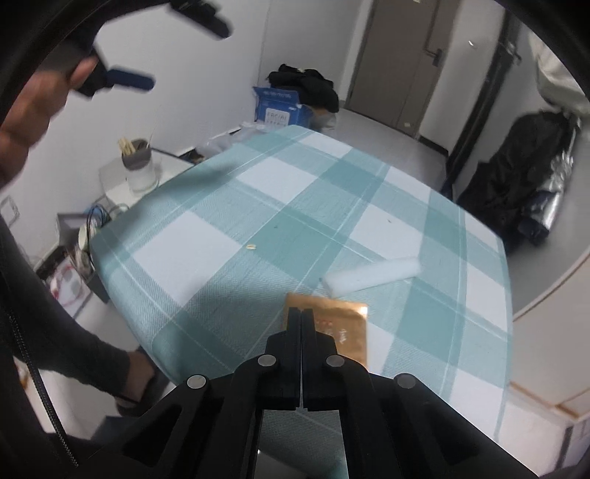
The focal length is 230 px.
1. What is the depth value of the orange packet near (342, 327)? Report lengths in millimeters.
152
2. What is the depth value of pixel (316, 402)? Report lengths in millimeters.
62
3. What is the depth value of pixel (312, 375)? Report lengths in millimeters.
71
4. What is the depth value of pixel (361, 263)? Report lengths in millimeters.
197
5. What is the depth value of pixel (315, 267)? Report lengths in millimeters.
187
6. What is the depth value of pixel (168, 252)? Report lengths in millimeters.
169
